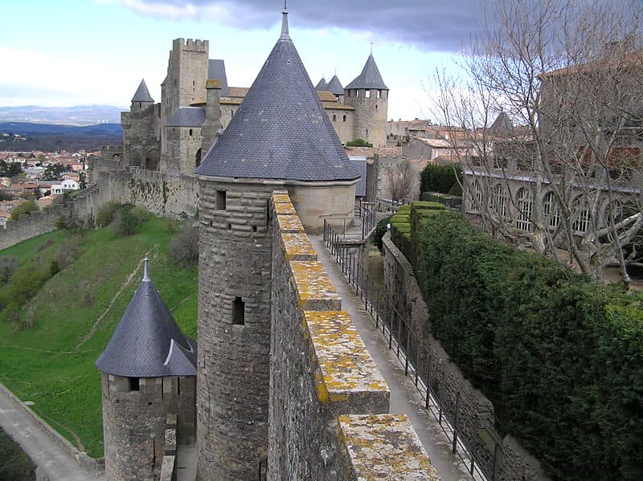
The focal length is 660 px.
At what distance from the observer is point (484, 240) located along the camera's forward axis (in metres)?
12.4

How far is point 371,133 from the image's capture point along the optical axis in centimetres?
6062

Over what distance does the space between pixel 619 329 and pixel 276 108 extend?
619 centimetres

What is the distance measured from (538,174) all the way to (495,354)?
590 centimetres

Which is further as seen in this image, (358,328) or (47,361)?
(47,361)

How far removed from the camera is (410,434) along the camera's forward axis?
10.5ft

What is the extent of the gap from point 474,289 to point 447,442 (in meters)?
6.47

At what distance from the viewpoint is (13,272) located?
42.8 m

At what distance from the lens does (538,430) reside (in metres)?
8.09

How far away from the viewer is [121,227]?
41.3m

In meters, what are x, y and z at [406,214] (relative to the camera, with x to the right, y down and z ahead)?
(3.50, -1.06, 27.12)

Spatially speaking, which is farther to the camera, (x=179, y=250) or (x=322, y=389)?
(x=179, y=250)

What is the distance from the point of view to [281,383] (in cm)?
656

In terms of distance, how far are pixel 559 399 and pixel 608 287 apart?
1767mm

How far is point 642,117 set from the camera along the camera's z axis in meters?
12.9

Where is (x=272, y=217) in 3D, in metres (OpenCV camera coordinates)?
(-0.72, -0.34, 9.70)

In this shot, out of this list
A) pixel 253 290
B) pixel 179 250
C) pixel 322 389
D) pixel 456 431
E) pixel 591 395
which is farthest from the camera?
pixel 179 250

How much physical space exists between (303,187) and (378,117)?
5166 cm

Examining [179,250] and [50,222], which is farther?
[50,222]

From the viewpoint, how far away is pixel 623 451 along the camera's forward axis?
20.3 ft

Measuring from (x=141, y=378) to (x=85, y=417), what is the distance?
1019cm

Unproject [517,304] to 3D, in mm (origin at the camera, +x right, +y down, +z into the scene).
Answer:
(2710, 891, 9109)

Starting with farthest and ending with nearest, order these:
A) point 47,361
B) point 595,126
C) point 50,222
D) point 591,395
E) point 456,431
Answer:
point 50,222, point 47,361, point 595,126, point 591,395, point 456,431
